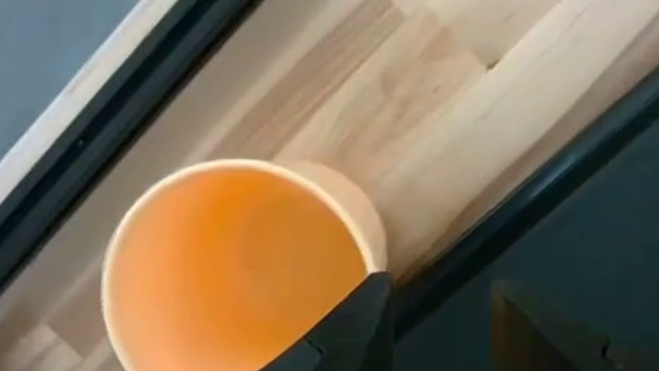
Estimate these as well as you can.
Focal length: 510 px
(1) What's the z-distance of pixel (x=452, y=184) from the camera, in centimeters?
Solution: Roughly 26.0 cm
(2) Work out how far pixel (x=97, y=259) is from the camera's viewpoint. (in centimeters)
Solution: Roughly 28.9 cm
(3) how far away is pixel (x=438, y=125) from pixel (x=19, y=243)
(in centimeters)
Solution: Roughly 22.8 cm
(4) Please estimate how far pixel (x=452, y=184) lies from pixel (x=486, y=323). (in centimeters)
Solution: Roughly 7.5 cm
